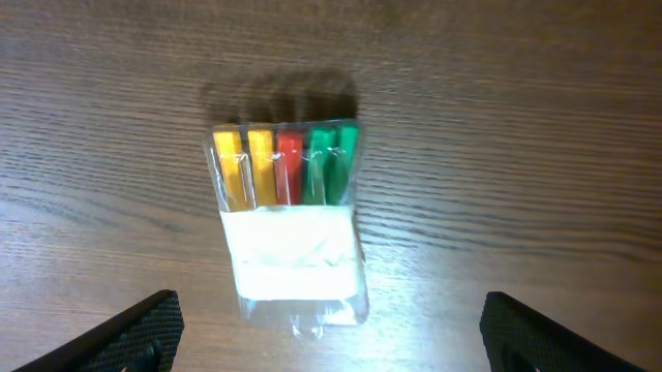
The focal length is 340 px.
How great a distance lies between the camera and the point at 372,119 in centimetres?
15.9

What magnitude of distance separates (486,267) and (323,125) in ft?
0.436

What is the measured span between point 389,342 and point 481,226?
4.17 inches

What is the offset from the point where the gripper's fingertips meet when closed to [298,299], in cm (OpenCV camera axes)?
(-1.4, 2.1, 7.0)

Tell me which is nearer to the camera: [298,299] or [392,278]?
[298,299]

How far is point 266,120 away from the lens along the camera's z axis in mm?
159

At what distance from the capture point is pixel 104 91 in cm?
15.4

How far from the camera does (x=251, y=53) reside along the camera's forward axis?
14.5 cm

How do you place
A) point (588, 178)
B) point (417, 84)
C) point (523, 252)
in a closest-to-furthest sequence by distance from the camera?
point (417, 84), point (588, 178), point (523, 252)

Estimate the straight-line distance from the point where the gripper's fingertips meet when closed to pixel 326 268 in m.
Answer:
0.062

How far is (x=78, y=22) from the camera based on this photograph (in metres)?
0.141

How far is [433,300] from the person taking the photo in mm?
212

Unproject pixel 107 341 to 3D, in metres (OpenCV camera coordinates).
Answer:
(-0.043, 0.031, 0.065)

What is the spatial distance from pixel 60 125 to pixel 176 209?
0.067 m

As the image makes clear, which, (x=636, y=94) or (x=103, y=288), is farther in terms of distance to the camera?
(x=103, y=288)

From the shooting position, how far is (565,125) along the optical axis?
6.29 inches

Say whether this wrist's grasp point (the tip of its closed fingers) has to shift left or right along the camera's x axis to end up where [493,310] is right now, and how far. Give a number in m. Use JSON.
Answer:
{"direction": "right", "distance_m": 0.044}

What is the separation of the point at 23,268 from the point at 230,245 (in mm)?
149

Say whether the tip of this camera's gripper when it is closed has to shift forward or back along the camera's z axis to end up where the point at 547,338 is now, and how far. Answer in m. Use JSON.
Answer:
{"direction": "back", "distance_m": 0.027}

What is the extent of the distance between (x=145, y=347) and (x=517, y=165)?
17.3cm

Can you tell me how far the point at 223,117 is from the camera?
0.520ft

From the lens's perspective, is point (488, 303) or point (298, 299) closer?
point (488, 303)

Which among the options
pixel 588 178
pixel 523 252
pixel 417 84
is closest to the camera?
pixel 417 84

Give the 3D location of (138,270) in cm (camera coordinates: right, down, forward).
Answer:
(-11.5, 5.2, 20.2)

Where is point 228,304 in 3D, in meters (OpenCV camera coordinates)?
(-0.064, 0.077, 0.215)

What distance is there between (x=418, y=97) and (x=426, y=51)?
2.0 cm

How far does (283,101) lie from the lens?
155 mm
